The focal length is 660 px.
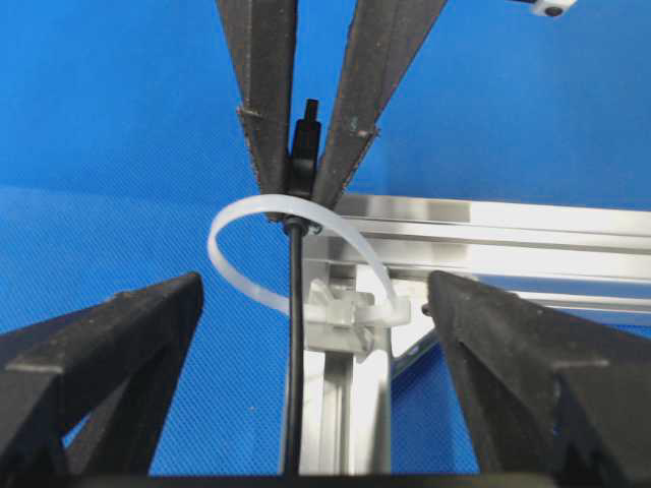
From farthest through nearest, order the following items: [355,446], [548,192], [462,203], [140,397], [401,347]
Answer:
[548,192], [462,203], [401,347], [355,446], [140,397]

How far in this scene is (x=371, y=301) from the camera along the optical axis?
7.53 inches

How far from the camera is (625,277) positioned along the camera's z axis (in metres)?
0.20

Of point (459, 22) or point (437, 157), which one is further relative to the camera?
point (459, 22)

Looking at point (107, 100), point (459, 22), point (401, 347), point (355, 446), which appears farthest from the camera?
point (459, 22)

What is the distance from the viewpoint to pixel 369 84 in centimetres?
13.8

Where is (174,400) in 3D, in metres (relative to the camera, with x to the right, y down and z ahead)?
(-0.046, 0.046, 0.207)

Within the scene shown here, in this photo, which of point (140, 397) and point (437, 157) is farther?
point (437, 157)

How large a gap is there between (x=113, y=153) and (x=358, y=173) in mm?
99

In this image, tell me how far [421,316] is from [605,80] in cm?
17.1

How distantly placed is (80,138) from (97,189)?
0.03m

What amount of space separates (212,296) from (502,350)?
138 millimetres

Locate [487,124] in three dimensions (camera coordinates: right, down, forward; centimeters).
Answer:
(7.1, -5.5, 28.1)

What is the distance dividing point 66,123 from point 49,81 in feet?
0.09

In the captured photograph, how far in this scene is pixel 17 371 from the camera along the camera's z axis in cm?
9.1

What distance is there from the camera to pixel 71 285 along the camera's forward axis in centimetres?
23.0

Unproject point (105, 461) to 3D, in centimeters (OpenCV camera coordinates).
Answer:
(-3.8, 3.7, 11.7)

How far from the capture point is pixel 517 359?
102mm

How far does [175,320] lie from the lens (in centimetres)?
13.5

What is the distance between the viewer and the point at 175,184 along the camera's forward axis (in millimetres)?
257

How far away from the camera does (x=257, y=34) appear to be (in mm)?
136

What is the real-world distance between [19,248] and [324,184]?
13.9 cm

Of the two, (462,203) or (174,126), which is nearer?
(462,203)
